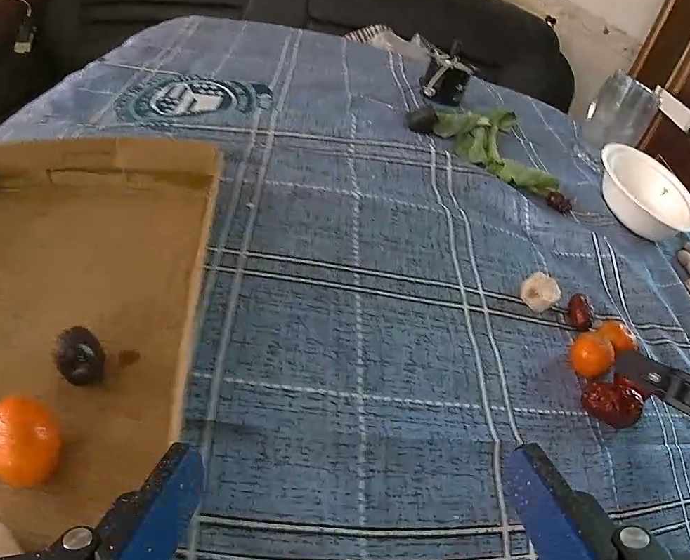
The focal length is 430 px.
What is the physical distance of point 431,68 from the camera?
0.50m

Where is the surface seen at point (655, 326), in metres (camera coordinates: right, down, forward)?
(0.270, 0.033, 0.305)

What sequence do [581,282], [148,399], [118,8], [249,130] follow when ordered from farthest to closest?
[118,8] → [249,130] → [581,282] → [148,399]

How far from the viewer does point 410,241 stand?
298mm

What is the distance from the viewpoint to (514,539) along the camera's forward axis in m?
0.17

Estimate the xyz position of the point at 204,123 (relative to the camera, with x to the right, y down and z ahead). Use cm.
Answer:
(-12.2, -13.9, 34.8)

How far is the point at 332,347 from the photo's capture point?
8.76 inches

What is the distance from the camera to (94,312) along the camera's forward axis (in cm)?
19.7

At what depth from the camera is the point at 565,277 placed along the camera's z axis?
1.039ft

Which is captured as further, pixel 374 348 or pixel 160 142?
pixel 160 142

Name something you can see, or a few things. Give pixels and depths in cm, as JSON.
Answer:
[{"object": "tray", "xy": [76, 248], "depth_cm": 22.2}]

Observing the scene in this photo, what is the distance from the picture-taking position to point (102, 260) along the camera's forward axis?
0.728 ft

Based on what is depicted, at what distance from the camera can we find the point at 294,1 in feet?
3.62

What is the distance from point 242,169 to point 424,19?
1139mm

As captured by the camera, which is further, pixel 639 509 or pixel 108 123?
pixel 108 123

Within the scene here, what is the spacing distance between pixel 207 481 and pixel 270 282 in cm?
11.8

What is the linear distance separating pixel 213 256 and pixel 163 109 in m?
0.21

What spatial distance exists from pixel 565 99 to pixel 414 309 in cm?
137.4
